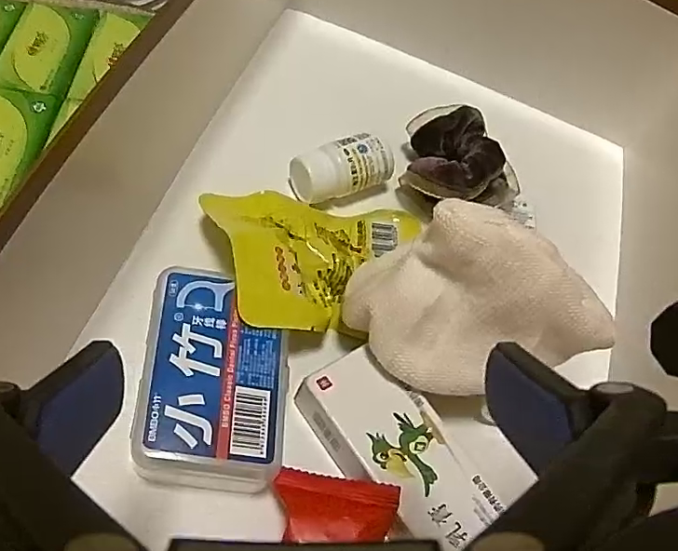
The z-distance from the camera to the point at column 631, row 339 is 0.31 m.
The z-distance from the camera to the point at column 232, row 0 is 0.29 m.
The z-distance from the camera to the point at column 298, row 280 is 0.28 m.
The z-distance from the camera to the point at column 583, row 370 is 0.32 m.
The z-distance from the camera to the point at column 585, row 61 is 0.37 m.
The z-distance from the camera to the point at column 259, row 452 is 0.24 m.
